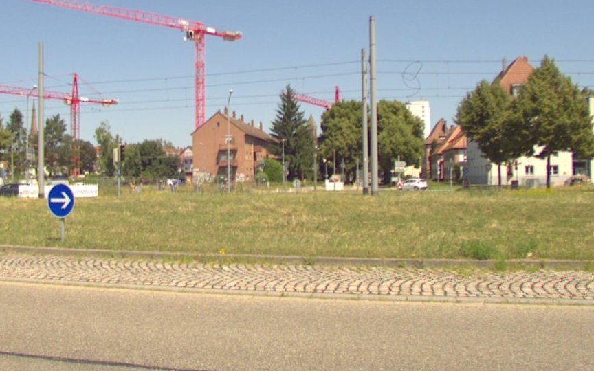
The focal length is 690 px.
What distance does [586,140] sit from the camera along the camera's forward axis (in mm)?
64704

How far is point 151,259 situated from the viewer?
10.2 metres

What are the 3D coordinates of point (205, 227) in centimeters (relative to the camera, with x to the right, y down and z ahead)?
(-197, 86, 1458)

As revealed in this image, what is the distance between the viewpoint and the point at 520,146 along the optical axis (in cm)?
6742

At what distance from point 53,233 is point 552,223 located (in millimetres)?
10646

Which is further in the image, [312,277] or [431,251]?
[431,251]

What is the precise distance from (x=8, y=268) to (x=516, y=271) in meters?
7.00

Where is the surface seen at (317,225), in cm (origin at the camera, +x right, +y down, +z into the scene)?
(39, 83, 1521)

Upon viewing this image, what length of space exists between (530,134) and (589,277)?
59851 mm

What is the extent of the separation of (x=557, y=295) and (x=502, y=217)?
966 cm

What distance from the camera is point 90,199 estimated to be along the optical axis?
52.9 meters

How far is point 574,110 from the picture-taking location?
65.6 m

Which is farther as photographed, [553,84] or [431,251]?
[553,84]

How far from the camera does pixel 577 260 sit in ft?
32.6

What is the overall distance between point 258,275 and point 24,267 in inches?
136

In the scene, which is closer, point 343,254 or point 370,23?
point 343,254

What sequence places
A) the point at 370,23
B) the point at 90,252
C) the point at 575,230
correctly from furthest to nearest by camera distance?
the point at 370,23 > the point at 575,230 > the point at 90,252

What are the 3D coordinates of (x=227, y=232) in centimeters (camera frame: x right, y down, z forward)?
(-139, 90, 1348)

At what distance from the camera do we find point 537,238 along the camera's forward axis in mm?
12677

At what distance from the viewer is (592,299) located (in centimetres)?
792

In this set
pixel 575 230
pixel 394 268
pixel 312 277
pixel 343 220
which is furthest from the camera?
pixel 343 220

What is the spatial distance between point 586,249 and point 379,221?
5.64 m

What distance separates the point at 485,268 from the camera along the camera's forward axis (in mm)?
9699
